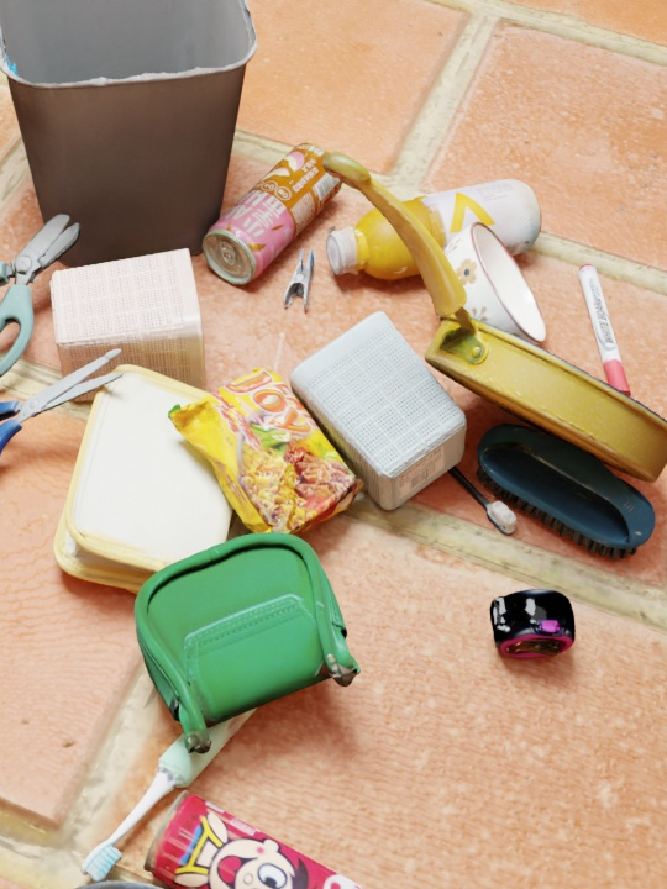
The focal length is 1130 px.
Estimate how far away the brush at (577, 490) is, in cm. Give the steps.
Opposite edges: (480, 437), (648, 539)
True span across the view ≈ 14.7 cm
Span in pixels = √((648 − 480)² + (539 − 437)²) = 197 px
Depth = focal length × true span / span in pixels = 1130 × 14.7 / 197 = 84.3 cm
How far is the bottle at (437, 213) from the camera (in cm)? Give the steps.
Opposite edges: (327, 255), (539, 210)
True span across the view ≈ 19.0 cm
Span in pixels = √((539 − 327)² + (255 − 210)²) = 217 px
Depth = focal length × true span / span in pixels = 1130 × 19.0 / 217 = 98.9 cm
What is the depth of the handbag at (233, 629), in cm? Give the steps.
Opposite edges: (150, 676), (333, 590)
True span across the view ≈ 13.1 cm
Span in pixels = √((333 − 150)² + (676 − 590)²) = 202 px
Depth = focal length × true span / span in pixels = 1130 × 13.1 / 202 = 73.3 cm
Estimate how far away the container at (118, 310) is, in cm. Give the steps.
Opposite edges: (52, 320), (202, 320)
True span across the view ≈ 11.9 cm
Span in pixels = 202 − 52 = 150 px
Depth = focal length × true span / span in pixels = 1130 × 11.9 / 150 = 89.6 cm
